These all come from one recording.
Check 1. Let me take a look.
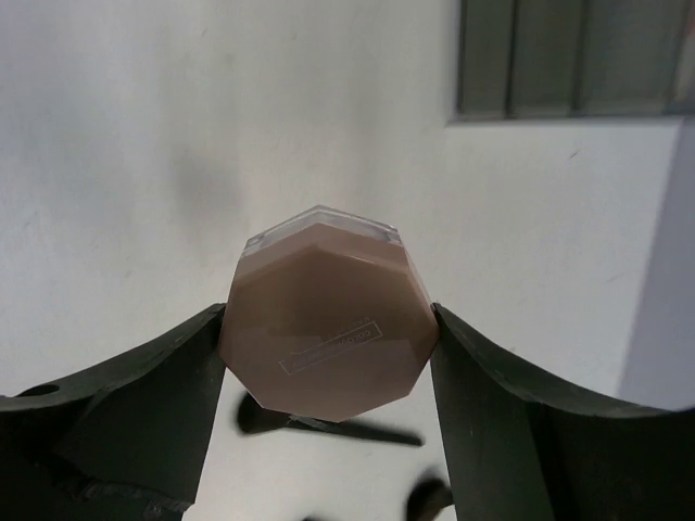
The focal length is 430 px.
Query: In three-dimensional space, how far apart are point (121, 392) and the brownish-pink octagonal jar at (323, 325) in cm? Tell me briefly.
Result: I get 5.9 cm.
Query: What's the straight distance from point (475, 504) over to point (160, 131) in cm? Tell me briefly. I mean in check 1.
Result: Approximately 24.7 cm.
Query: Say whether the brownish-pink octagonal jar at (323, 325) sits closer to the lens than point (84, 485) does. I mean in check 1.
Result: No
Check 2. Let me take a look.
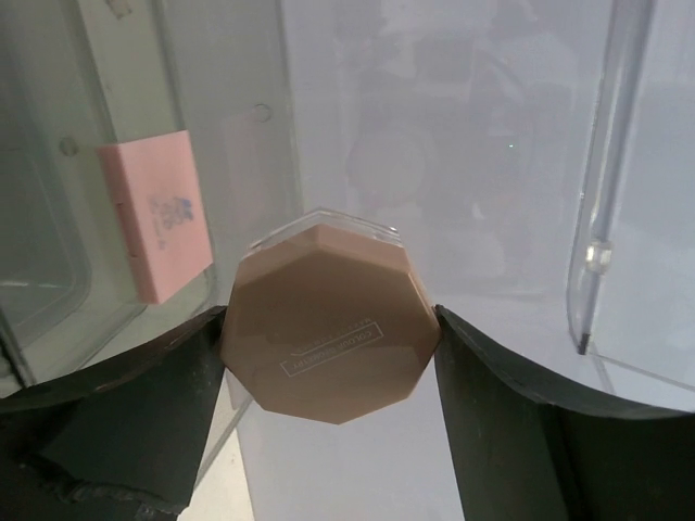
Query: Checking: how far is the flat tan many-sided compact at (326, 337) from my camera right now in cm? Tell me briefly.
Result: Somewhere near 12.3 cm.
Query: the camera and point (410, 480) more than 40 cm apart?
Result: Yes
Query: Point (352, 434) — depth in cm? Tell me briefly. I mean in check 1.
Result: About 36.5 cm from the camera.
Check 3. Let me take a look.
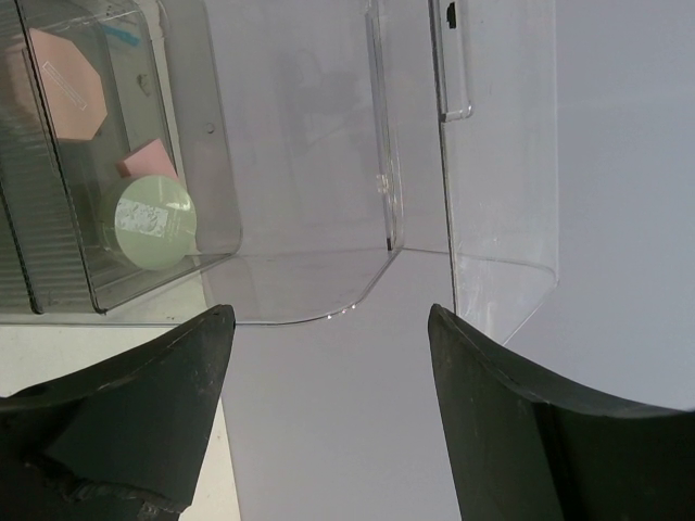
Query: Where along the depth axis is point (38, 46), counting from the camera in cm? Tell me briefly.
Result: Roughly 25.7 cm from the viewpoint.
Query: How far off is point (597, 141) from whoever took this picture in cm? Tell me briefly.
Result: Around 37.2 cm.
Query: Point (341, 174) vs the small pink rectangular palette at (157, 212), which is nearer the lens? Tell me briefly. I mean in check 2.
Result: The nearer one is the small pink rectangular palette at (157, 212).
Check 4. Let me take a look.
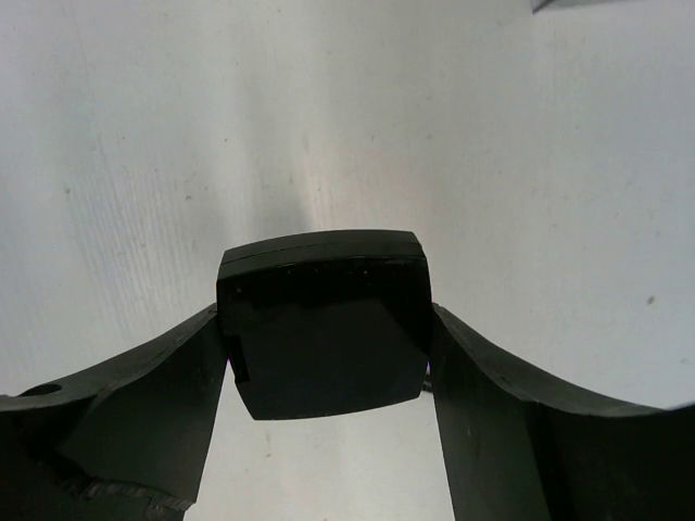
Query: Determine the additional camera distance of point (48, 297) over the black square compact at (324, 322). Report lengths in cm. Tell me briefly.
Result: It's 11.5 cm farther away.
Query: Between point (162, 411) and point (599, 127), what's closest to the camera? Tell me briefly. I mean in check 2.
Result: The nearer one is point (162, 411).
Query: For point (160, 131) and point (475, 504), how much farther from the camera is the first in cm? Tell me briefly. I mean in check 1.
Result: It's 15.3 cm farther away.
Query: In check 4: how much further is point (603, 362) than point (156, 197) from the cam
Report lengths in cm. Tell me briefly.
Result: Something like 10.0 cm.
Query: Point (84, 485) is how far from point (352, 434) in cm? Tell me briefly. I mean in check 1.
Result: approx 32.0 cm
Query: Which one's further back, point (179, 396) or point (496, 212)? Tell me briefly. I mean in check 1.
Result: Point (496, 212) lies farther out.
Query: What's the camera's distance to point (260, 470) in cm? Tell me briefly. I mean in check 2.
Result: Close to 58.7 cm.
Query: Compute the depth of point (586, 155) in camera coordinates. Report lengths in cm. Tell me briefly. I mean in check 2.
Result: 19.2 cm or so.
